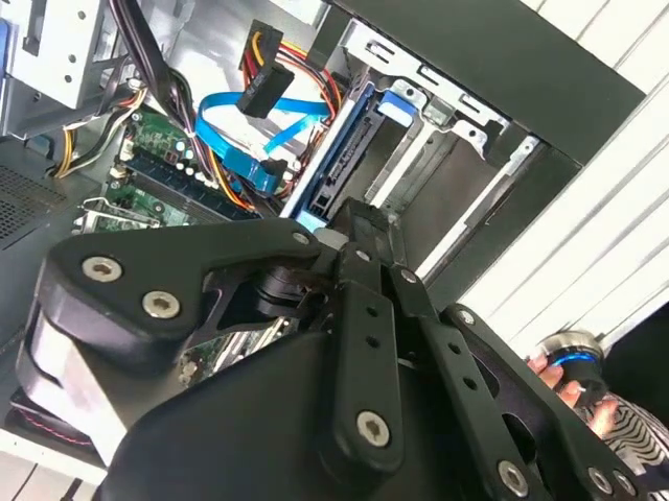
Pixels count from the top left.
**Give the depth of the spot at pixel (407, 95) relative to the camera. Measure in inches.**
7.4 in.

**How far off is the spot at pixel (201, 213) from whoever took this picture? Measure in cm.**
38.2 cm.

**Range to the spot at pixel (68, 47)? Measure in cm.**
18.6 cm.

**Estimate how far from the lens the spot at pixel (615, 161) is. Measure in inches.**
13.8 in.

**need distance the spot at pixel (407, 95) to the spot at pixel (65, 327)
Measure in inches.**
6.5 in.

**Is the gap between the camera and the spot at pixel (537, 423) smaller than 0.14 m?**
Yes.

